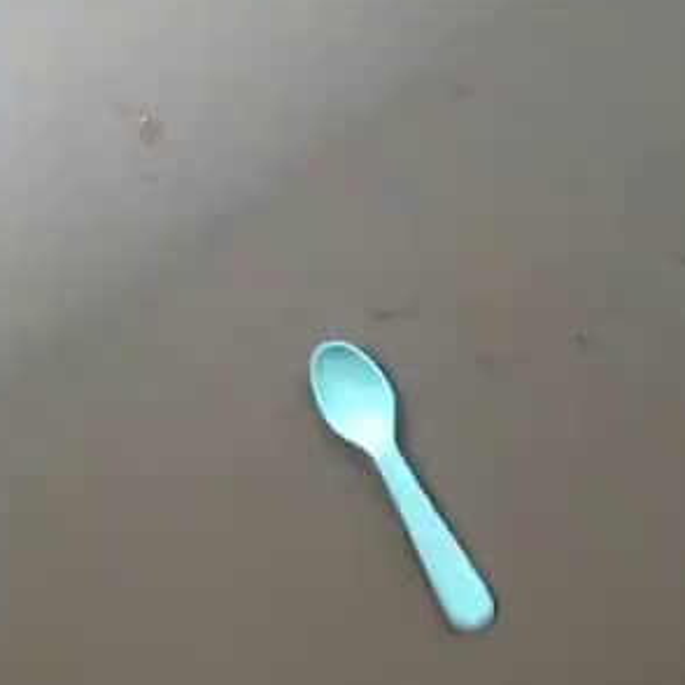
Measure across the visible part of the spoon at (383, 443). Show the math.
True size ~ 15.8 cm
Endpoints: (321, 344), (492, 619)
Size in the image = sqrt((492 - 321)**2 + (619 - 344)**2) = 324 px
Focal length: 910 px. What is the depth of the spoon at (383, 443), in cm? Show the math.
Depth = focal length * true size / size in the image = 910 * 15.8 / 324 = 44.4 cm
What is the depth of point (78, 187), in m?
0.413
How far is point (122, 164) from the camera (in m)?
0.408
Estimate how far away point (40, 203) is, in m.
0.416
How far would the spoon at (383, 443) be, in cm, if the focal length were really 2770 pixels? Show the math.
Depth = focal length * true size / size in the image = 2770 * 15.8 / 324 = 135.1 cm
